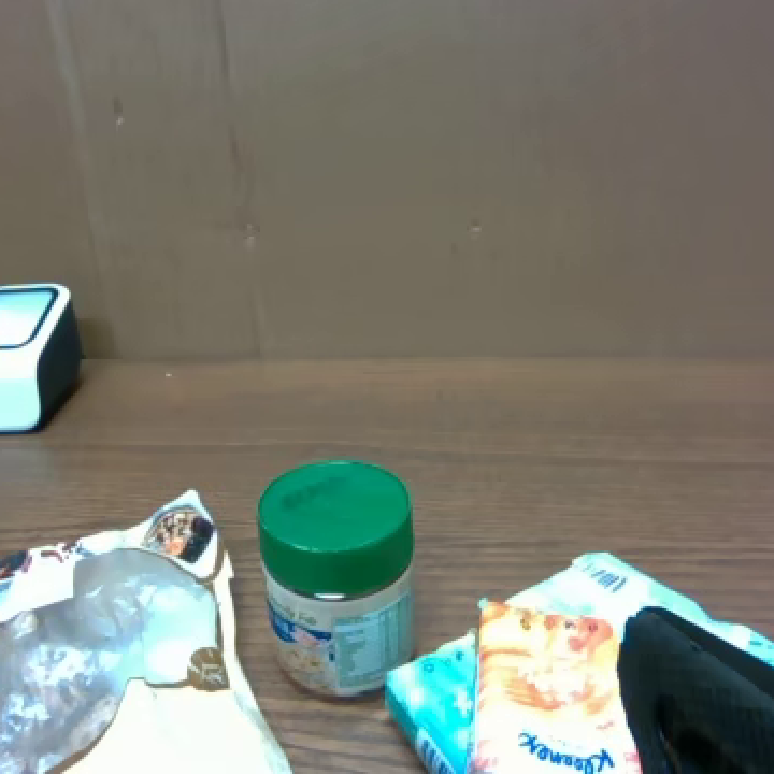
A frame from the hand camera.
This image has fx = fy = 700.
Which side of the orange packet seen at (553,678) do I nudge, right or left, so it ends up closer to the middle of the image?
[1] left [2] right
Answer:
2
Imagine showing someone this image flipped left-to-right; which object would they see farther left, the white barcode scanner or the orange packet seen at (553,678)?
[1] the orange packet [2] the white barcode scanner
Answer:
1
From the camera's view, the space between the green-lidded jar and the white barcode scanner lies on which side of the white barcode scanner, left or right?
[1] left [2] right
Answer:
2
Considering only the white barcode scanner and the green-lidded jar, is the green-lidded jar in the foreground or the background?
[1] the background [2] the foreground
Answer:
2
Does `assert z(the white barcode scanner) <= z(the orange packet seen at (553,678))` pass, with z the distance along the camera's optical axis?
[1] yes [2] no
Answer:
2
